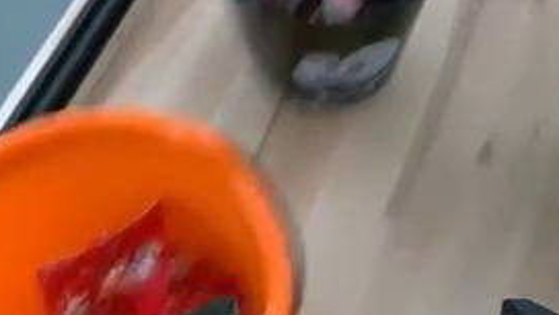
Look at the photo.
estimated depth of the point at (430, 305): 39.7 centimeters
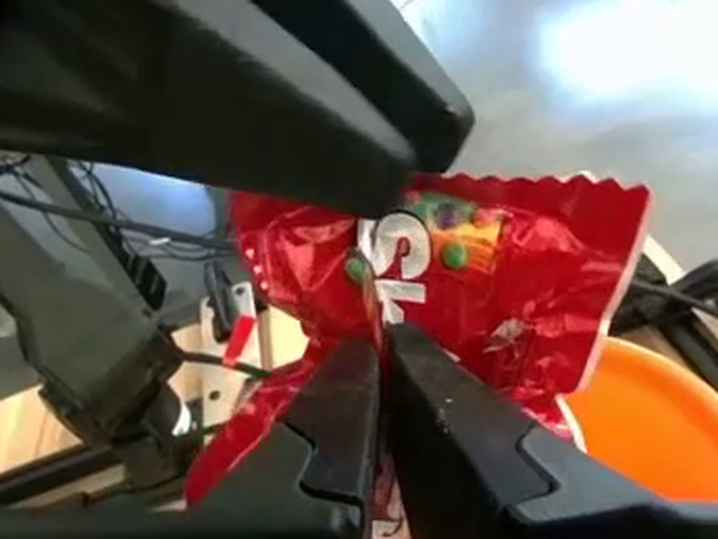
estimated depth of the point at (656, 152): 194.4 centimeters
